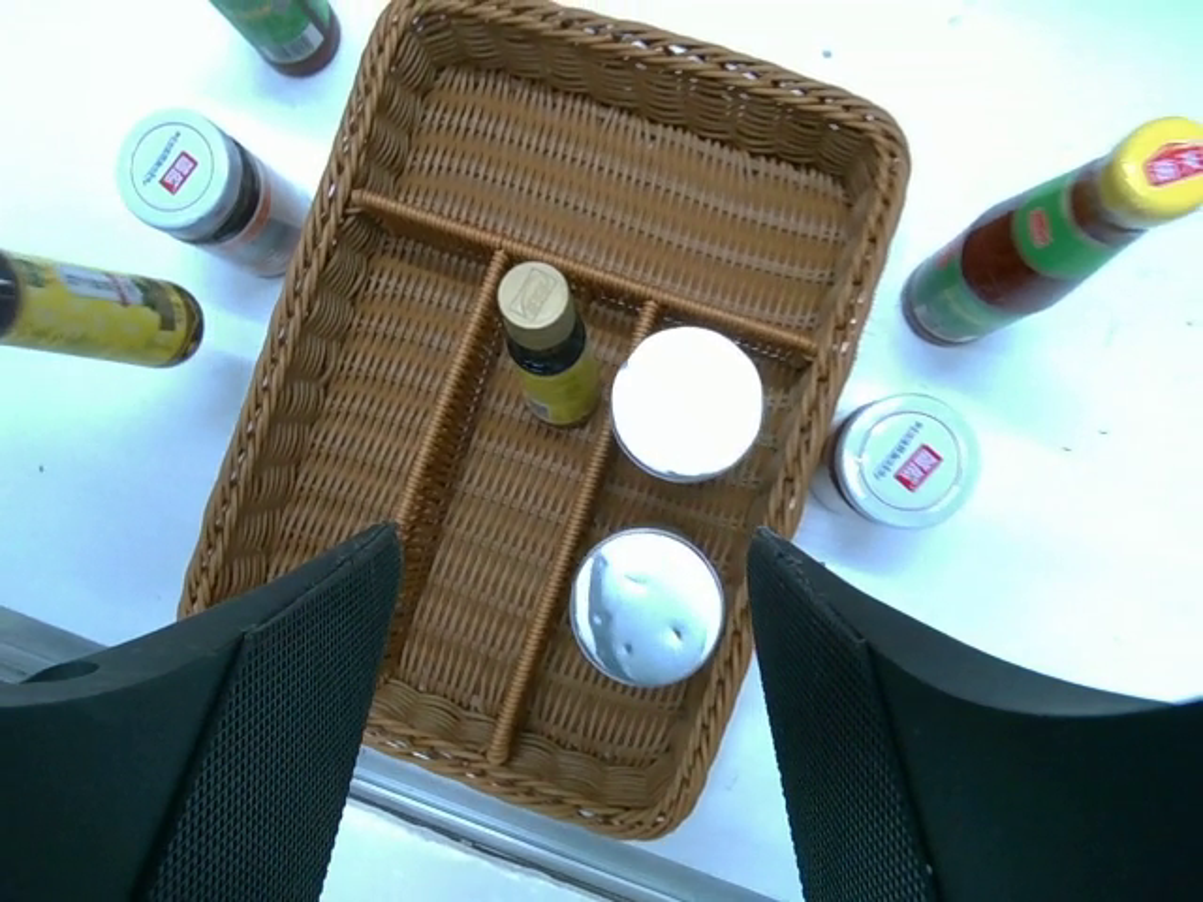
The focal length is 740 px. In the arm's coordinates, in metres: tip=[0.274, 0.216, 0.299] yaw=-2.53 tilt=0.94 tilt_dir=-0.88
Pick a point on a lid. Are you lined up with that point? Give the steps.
Lid: at (645, 590)
Spot straight below the gripper: (642, 514)
Gap right in the picture ≈ 0.009 m
Gap up in the picture ≈ -0.025 m
Picture right, in the arm's axes = (cos(yaw), sin(yaw)) = (cos(-2.53), sin(-2.53)) = (-0.819, -0.574)
Picture up, in the arm's axes = (-sin(yaw), cos(yaw)) = (0.574, -0.819)
Move = gap right × picture right + gap up × picture up = 0.009 × (-0.819, -0.574) + (-0.025) × (0.574, -0.819) = (-0.022, 0.015) m
Goal = tip + move = (0.274, 0.216) + (-0.022, 0.015) = (0.252, 0.231) m
Length of the move = √((-0.022)² + 0.015²) = 0.027 m
Lined up (within 0.02 m)? 0.027 ≥ 0.02, so no
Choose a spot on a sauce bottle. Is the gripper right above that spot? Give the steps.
Sauce bottle: at (1029, 248)
Spot straight below the gripper: (642, 514)
Gap right in the picture ≈ 0.162 m
Gap up in the picture ≈ 0.111 m
Picture right, in the arm's axes = (cos(yaw), sin(yaw)) = (cos(-2.53), sin(-2.53)) = (-0.819, -0.574)
Picture up, in the arm's axes = (-sin(yaw), cos(yaw)) = (0.574, -0.819)
Move = gap right × picture right + gap up × picture up = 0.162 × (-0.819, -0.574) + 0.111 × (0.574, -0.819) = (-0.069, -0.184) m
Goal = tip + move = (0.274, 0.216) + (-0.069, -0.184) = (0.205, 0.032) m
Length of the move = √((-0.069)² + (-0.184)²) = 0.197 m
Lined up (within 0.02 m)? 0.197 ≥ 0.02, so no
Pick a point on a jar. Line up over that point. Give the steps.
Jar: at (190, 179)
Spot straight below the gripper: (642, 514)
Gap right in the picture ≈ -0.221 m
Gap up in the picture ≈ 0.166 m
Picture right, in the arm's axes = (cos(yaw), sin(yaw)) = (cos(-2.53), sin(-2.53)) = (-0.819, -0.574)
Picture up, in the arm's axes = (-sin(yaw), cos(yaw)) = (0.574, -0.819)
Move = gap right × picture right + gap up × picture up = -0.221 × (-0.819, -0.574) + 0.166 × (0.574, -0.819) = (0.276, -0.009) m
Goal = tip + move = (0.274, 0.216) + (0.276, -0.009) = (0.550, 0.207) m
Length of the move = √(0.276² + (-0.009)²) = 0.276 m
Lined up before moving (within 0.02 m)? 0.276 ≥ 0.02, so no
